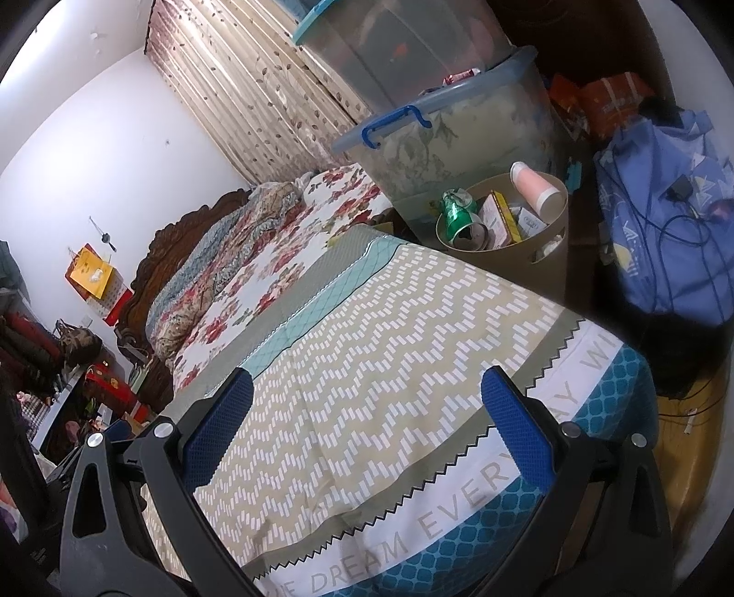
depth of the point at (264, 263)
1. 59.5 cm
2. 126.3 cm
2
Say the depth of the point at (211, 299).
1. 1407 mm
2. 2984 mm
1
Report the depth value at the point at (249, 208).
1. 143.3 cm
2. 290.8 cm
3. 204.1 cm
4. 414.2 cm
3
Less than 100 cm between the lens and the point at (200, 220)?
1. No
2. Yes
1
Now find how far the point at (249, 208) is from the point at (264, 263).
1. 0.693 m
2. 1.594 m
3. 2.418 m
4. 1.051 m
4
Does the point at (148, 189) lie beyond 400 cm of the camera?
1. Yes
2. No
2
